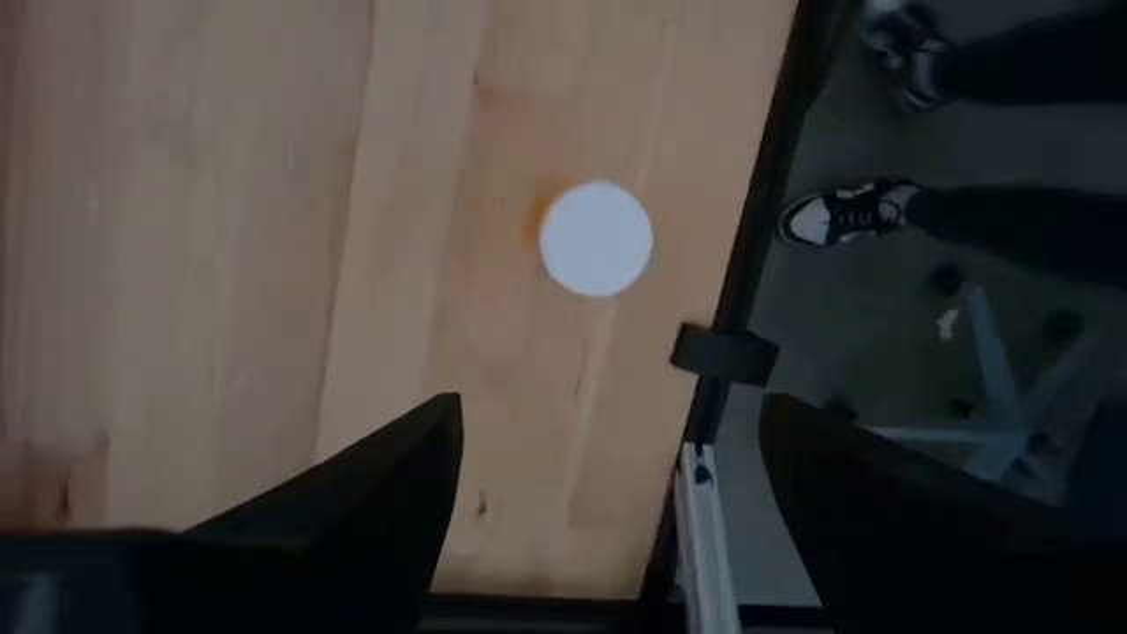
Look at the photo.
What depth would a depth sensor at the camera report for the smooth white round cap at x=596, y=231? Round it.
22 cm.

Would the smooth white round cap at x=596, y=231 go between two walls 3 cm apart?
No.

